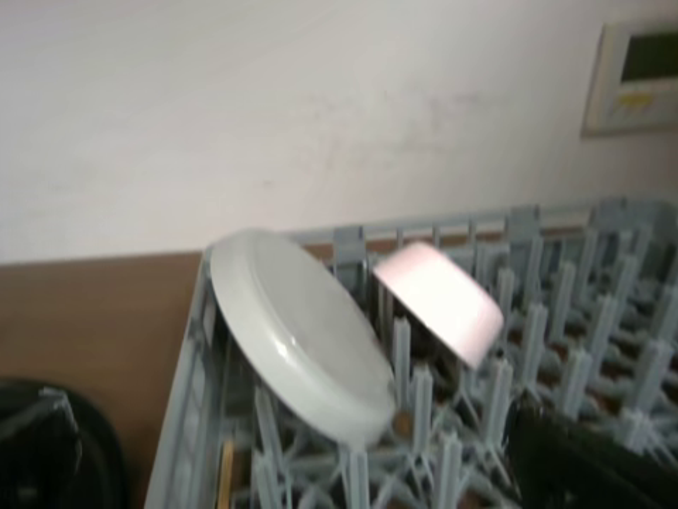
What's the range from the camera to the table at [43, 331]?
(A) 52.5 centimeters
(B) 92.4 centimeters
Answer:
A
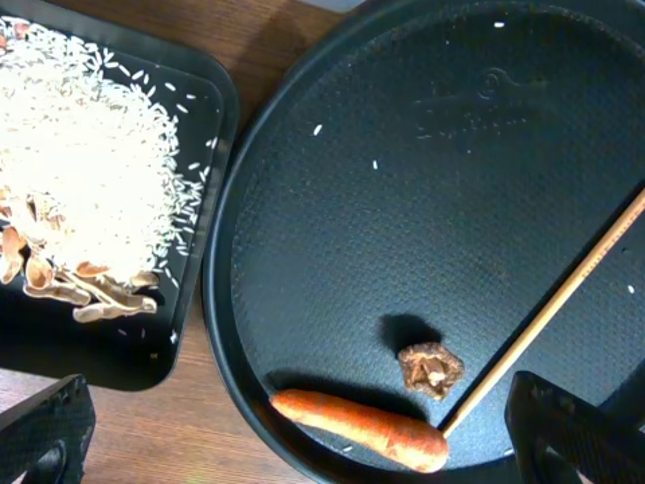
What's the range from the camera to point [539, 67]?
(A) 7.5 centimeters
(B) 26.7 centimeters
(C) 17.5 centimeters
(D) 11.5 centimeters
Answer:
B
